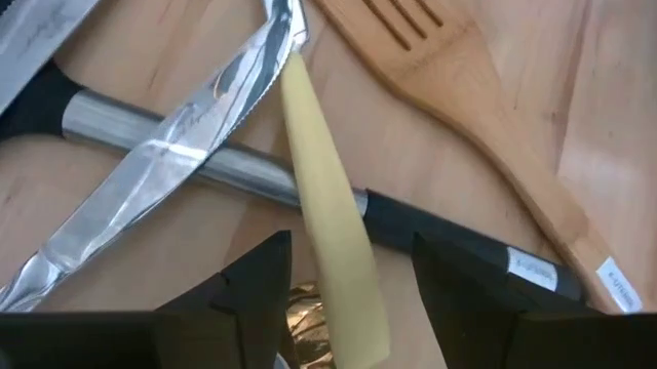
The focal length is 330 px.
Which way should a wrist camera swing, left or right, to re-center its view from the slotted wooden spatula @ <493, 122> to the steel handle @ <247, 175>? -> left
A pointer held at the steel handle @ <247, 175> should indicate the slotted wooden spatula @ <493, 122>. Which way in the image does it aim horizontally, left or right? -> right
